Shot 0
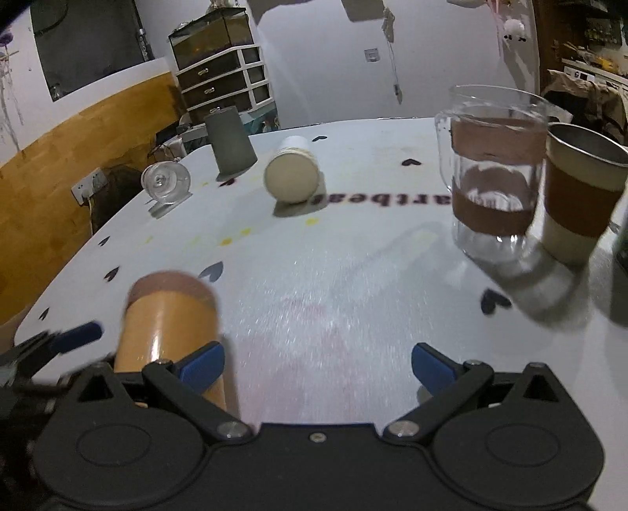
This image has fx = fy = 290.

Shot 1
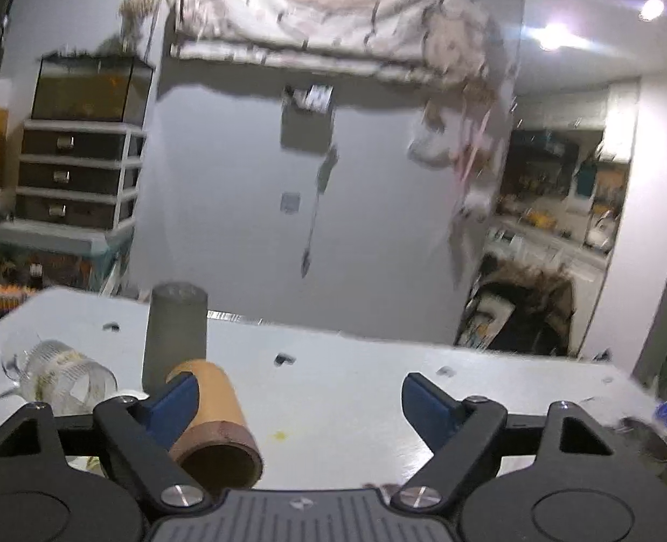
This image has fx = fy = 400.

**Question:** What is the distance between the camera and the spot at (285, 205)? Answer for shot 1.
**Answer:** Close to 1.158 m.

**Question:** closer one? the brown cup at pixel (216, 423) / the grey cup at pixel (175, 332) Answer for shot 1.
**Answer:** The brown cup, it seems.

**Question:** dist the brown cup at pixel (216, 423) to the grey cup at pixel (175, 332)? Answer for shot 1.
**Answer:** About 0.137 m.

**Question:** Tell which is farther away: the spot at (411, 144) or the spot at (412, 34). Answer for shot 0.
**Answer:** Farther: the spot at (412, 34)

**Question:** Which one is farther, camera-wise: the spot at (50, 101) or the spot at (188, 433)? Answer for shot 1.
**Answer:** The farther one is the spot at (50, 101).

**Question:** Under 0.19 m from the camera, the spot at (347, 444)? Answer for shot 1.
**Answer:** nope

